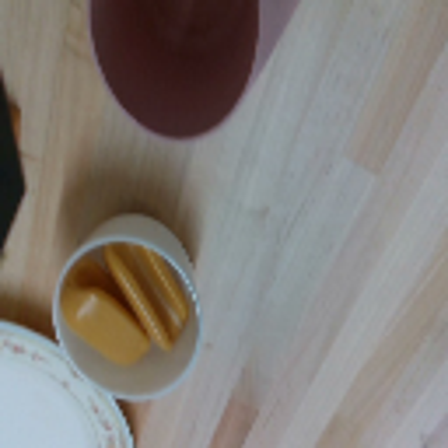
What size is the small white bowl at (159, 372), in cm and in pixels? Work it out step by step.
Real span ~ 11.2 cm
Edge pixels: (77, 368), (186, 259)
Apparent span = sqrt((186 - 77)**2 + (368 - 259)**2) = 154 px
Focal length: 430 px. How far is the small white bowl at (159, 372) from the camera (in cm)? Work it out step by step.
Distance = focal length * real span / apparent span = 430 * 11.2 / 154 = 31.3 cm
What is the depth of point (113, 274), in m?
0.330
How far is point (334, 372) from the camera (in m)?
0.397
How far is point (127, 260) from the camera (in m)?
0.329
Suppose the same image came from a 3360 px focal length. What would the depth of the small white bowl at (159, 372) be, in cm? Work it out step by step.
Distance = focal length * real span / apparent span = 3360 * 11.2 / 154 = 244.4 cm
